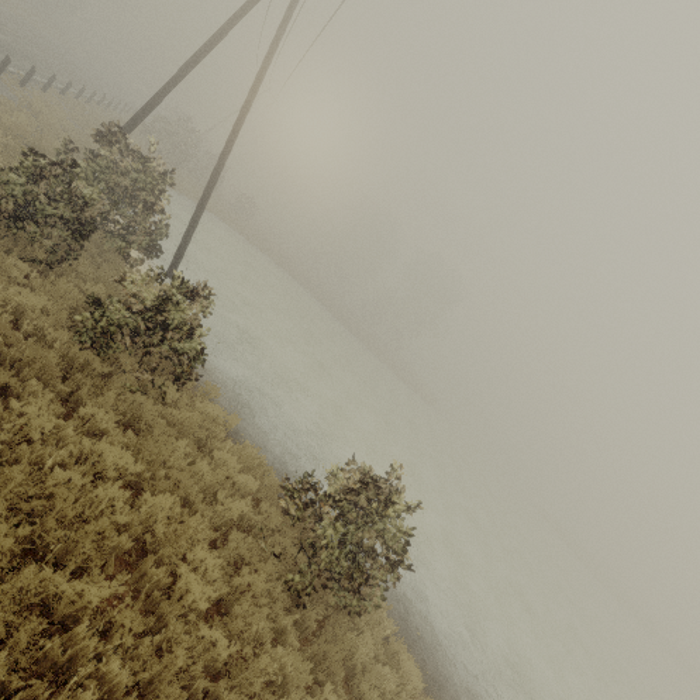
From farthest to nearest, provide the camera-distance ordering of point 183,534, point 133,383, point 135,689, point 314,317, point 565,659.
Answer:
point 314,317, point 565,659, point 133,383, point 183,534, point 135,689

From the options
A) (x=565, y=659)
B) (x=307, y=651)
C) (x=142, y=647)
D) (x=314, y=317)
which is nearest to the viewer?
(x=142, y=647)

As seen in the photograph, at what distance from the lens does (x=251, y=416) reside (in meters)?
12.2

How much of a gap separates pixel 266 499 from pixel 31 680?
5.62 metres

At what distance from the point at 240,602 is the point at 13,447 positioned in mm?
3495

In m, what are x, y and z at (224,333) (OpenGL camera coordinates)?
(-4.39, 0.57, -16.10)

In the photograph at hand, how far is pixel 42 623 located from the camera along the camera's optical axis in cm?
448

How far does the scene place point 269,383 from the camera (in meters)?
15.7

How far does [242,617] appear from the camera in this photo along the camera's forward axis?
6072 mm

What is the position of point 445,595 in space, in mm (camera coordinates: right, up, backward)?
(2846, -7257, -13021)

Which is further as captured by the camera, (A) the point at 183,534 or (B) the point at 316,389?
(B) the point at 316,389

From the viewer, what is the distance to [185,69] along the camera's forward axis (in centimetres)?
1380

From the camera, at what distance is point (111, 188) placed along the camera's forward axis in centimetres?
1138

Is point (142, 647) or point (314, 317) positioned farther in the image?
point (314, 317)

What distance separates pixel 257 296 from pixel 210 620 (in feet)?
70.3

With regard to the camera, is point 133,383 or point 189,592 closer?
point 189,592

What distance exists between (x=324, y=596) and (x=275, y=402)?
309 inches

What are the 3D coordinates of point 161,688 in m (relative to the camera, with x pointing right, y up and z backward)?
(-1.89, -3.40, -4.52)

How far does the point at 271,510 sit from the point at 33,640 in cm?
420

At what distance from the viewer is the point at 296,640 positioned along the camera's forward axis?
6832 mm

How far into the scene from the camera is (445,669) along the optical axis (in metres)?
9.53
